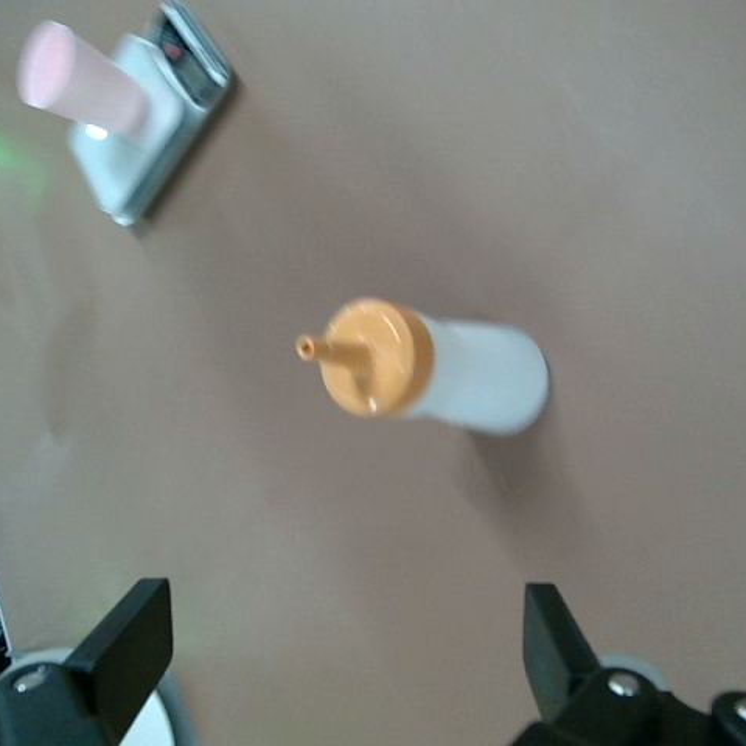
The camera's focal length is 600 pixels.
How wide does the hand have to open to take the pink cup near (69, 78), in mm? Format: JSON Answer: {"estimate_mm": 66}
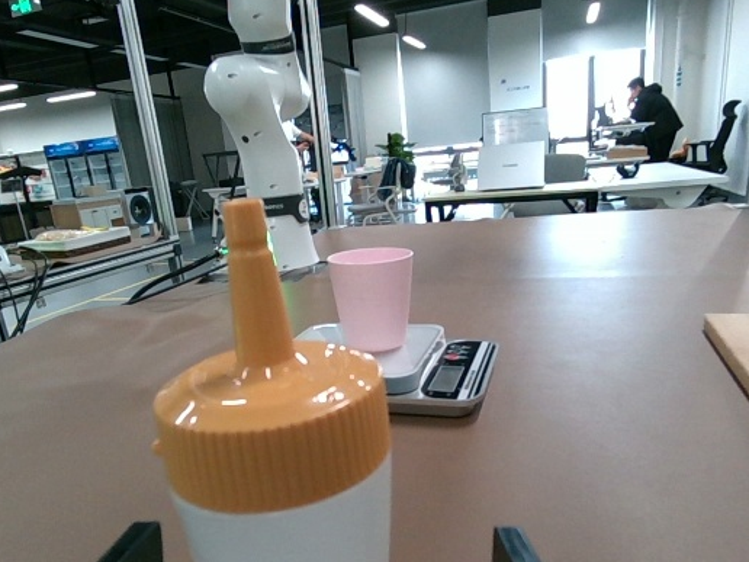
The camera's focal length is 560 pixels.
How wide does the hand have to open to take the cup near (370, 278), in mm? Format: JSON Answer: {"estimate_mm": 65}
